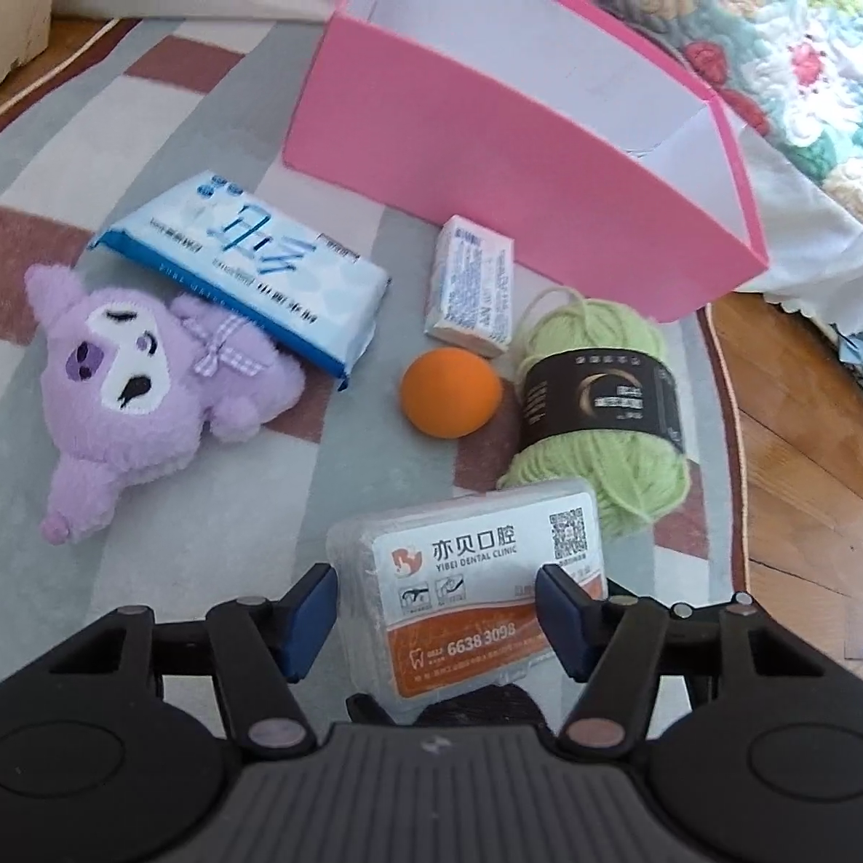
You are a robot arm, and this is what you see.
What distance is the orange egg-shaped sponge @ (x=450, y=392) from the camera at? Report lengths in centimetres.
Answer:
22.5 cm
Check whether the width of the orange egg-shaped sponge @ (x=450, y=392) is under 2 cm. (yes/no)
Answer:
no
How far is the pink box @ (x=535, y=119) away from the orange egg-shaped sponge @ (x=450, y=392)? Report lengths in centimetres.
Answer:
13.8 cm
